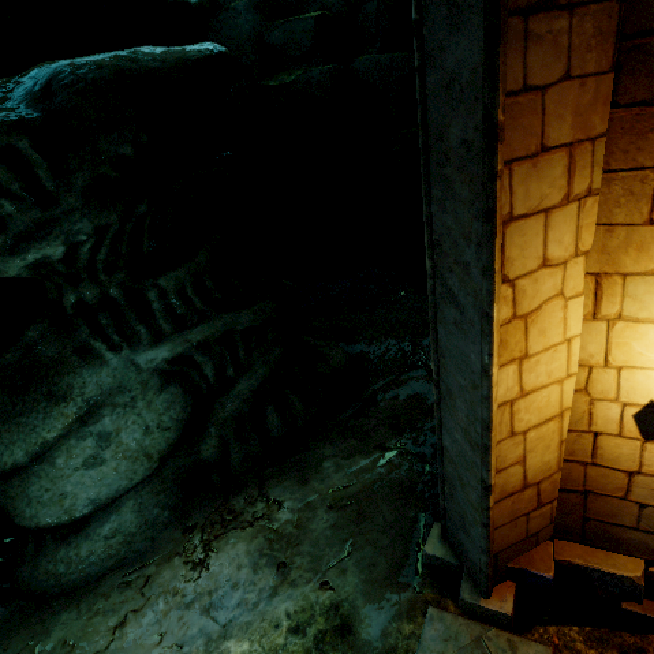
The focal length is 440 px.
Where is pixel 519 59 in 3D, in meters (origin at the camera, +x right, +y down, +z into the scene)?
(0.95, -1.32, 2.02)

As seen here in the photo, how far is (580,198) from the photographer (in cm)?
249

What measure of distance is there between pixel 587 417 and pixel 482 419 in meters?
0.96

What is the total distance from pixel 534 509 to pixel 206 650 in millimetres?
3440

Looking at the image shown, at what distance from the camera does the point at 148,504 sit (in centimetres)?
584

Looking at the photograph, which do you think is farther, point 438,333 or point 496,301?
point 438,333

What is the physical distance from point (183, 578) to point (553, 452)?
422cm

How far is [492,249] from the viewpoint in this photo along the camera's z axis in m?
2.38

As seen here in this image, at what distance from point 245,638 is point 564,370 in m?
3.99

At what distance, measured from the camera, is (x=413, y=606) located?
4326mm

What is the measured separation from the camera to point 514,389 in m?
3.02

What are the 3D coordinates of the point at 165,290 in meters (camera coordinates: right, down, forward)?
(-1.99, -0.47, 5.64)

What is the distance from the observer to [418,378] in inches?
293

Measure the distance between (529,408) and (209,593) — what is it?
3.98m

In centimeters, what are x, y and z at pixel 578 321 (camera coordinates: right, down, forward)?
(176, -4, 292)

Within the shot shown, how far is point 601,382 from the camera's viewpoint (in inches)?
121

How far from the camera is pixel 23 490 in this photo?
546cm

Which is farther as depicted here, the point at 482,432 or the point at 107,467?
the point at 107,467

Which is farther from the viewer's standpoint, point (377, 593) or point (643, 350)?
point (377, 593)

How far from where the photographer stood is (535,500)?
3670mm

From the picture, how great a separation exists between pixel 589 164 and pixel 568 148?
0.63 feet

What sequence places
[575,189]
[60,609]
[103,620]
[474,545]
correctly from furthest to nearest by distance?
[60,609], [103,620], [474,545], [575,189]

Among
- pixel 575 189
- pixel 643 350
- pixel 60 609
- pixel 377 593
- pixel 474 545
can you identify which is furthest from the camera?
pixel 60 609
